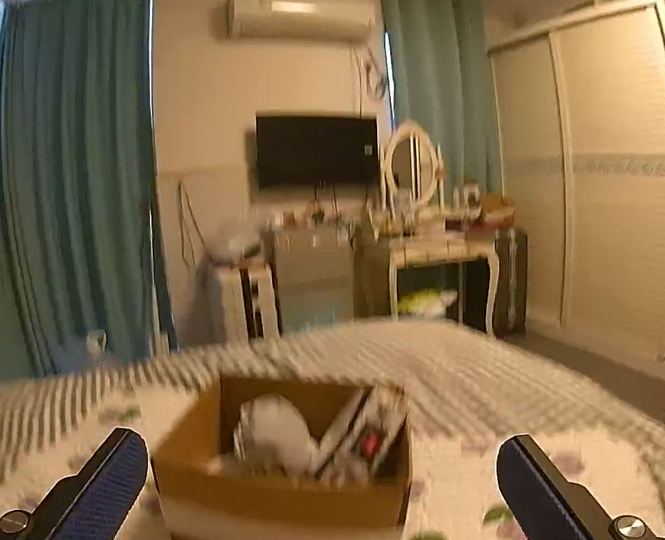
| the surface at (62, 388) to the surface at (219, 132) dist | 1.86m |
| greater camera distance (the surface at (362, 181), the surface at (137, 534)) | the surface at (362, 181) |
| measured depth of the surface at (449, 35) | 2.56m |
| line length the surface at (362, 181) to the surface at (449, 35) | 1.32m |
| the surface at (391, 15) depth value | 2.42m |
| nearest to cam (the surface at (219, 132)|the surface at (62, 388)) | the surface at (62, 388) |
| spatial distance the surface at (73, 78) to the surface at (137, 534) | 2.40m |
